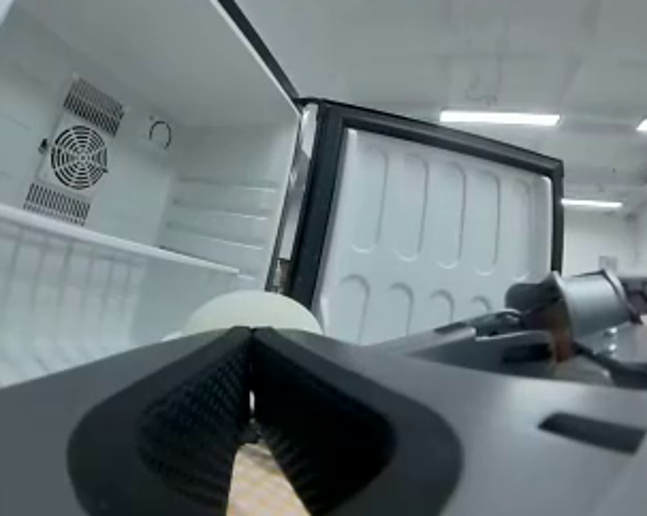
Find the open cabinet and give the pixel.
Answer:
(65, 227)

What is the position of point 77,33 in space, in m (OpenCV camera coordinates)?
(-0.270, -0.247, 0.233)

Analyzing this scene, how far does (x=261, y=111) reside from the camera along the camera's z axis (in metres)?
0.415

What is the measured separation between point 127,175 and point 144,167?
3.4cm

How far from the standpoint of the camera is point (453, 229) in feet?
1.495

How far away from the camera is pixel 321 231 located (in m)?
0.409

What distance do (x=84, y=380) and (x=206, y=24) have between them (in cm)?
32.2

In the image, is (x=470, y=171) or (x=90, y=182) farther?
(x=470, y=171)

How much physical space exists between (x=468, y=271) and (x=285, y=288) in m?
0.252

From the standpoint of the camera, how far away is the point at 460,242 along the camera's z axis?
0.457 meters

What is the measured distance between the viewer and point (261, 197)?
426 mm

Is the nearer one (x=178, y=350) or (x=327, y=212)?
(x=178, y=350)

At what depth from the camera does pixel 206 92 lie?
1.219 ft

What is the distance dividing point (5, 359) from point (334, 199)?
0.435 metres

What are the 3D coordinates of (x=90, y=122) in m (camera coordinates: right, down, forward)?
(-0.294, -0.164, 0.314)

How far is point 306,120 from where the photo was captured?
1.414 ft

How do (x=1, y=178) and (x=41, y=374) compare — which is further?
(x=41, y=374)

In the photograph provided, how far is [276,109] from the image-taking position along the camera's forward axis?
40.9 centimetres
